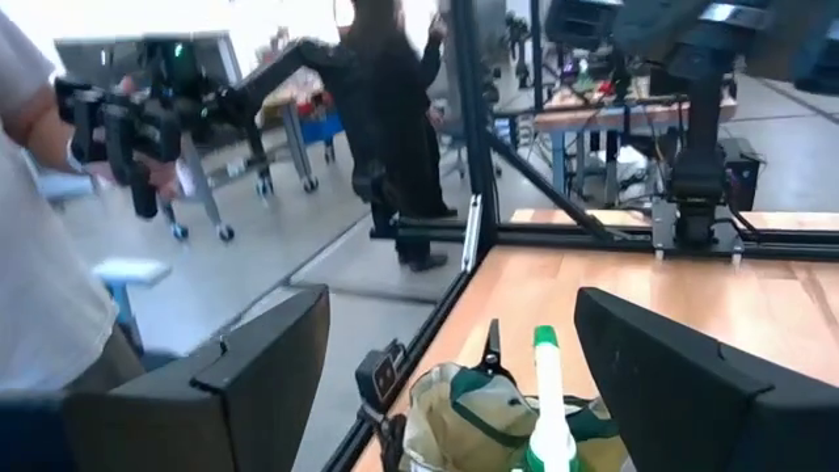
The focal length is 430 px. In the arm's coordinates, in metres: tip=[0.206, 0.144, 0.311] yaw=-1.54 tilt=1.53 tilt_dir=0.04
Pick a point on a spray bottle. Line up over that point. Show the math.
Spray bottle: pixel (552, 447)
Going straight down, the gripper lands: below the image
Error right in the image ≈ 0.040 m
Error up in the image ≈ 0.085 m
Image right, in the arm's axes = (cos(yaw), sin(yaw)) = (cos(-1.54), sin(-1.54)) = (0.031, -1.000)
Image up, in the arm's axes = (-sin(yaw), cos(yaw)) = (1.000, 0.031)
Move = error right × image right + error up × image up = 0.040 × (0.031, -1.000) + 0.085 × (1.000, 0.031) = (0.086, -0.037) m
Goal = tip + move = (0.206, 0.144) + (0.086, -0.037) = (0.292, 0.107) m
Length of the move = √(0.086² + (-0.037)²) = 0.094 m
Lined up before the move (within 0.02 m)? 0.094 ≥ 0.02, so no
